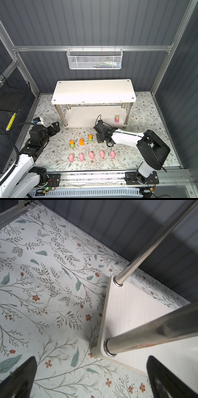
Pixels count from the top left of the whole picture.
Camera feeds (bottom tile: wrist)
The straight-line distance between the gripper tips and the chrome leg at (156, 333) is 7 cm.
